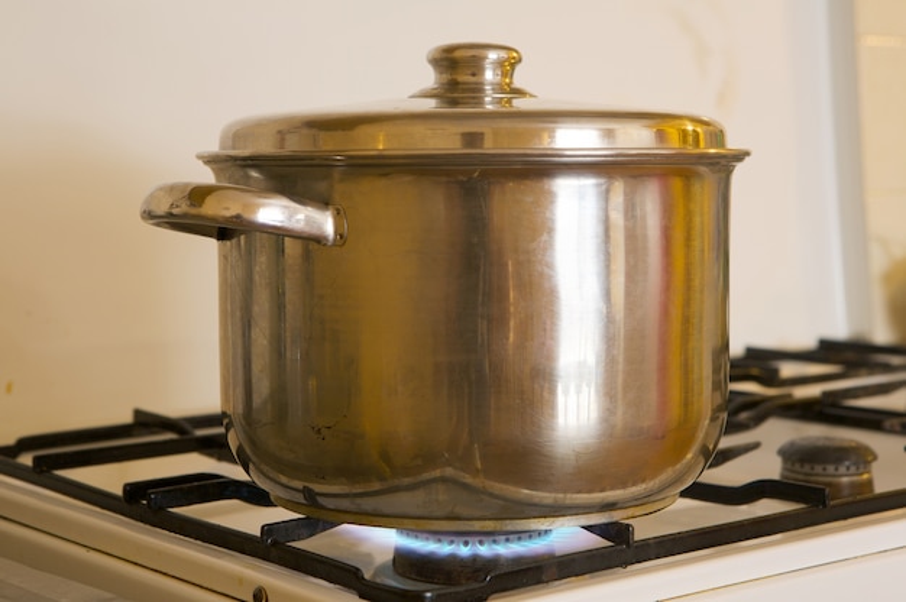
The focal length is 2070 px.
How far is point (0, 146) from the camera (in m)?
1.270
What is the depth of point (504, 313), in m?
0.923
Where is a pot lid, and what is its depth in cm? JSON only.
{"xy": [476, 122], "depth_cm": 91.8}
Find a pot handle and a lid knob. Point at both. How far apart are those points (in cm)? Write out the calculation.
Pot handle: pixel (242, 213), depth ≈ 91.0 cm
Lid knob: pixel (473, 75), depth ≈ 99.0 cm
Difference across the image ≈ 12.4 cm
Depth difference = 99.0 − 91.0 = 8.0 cm
Total distance = √(difference across the image² + depth difference²) = √(12.4² + 8.0²) = 14.8 cm
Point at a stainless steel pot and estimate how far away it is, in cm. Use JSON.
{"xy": [468, 301], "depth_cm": 92.1}
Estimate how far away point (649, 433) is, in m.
0.956
